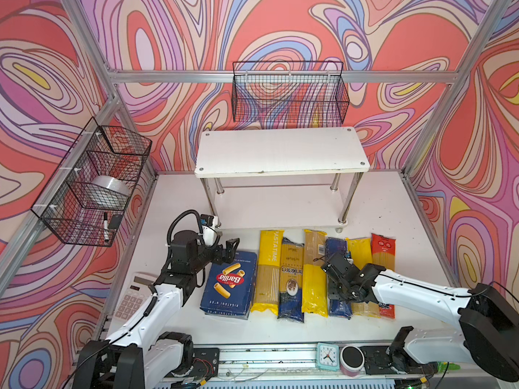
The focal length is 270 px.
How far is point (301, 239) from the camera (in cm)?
100.5
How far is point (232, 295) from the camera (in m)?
0.81
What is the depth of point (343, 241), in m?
0.96
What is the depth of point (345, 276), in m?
0.68
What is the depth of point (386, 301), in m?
0.58
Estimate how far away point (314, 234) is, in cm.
98.3
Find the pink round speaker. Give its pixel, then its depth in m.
(351, 358), 0.710 m
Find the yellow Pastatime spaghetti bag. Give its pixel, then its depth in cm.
(268, 275), 89.2 cm
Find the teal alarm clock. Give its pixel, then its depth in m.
(327, 354), 0.747 m
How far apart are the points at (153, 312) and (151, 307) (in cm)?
1.3
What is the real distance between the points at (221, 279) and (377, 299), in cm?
46.0
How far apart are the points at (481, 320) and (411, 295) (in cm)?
11.5
